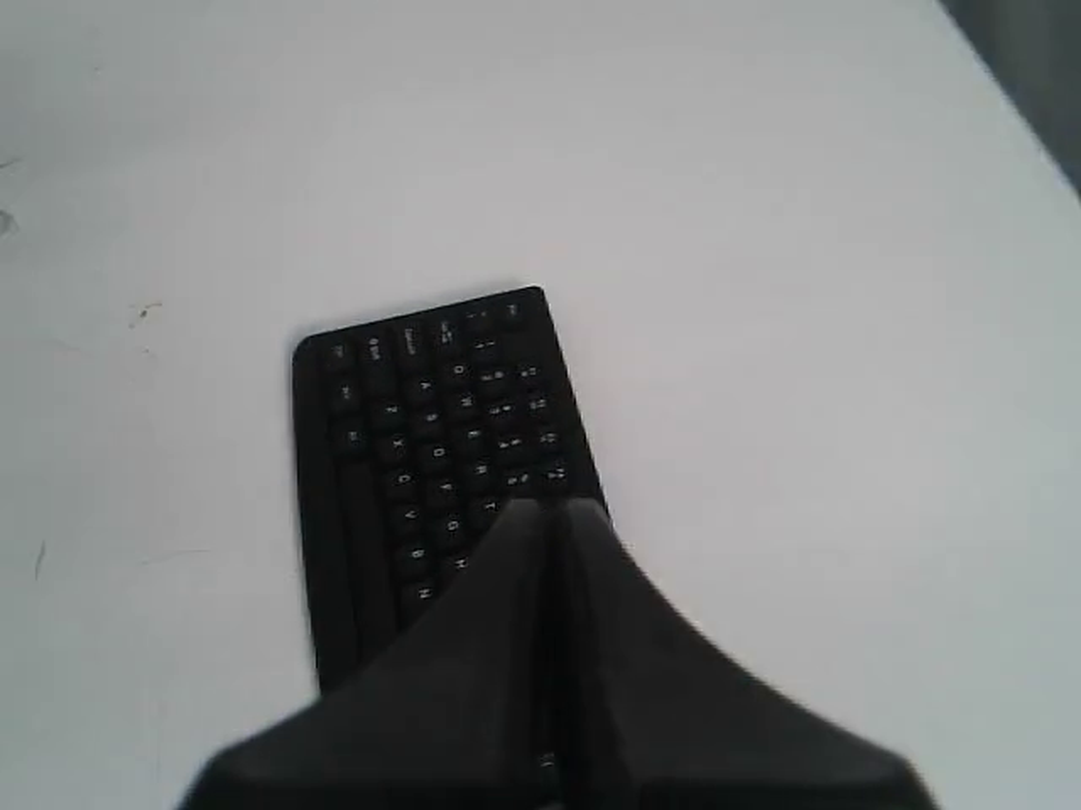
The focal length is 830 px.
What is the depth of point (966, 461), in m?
0.417
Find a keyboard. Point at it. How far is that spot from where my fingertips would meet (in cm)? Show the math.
Where the fingertips would meet: at (550, 605), depth ≈ 12.0 cm
Keyboard: at (436, 414), depth ≈ 42.0 cm
Ahead = object depth − fingertip depth = 42.0 − 12.0 = 30.0 cm
Right of the fingertips ≈ -5.4 cm
Down from the fingertips ≈ -1.2 cm
Straight-line distance = √(ahead² + right² + down²) = √(30.0² + (-5.4)² + (-1.2)²) = 30.5 cm
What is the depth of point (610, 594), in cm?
8.7
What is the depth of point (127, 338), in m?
0.459
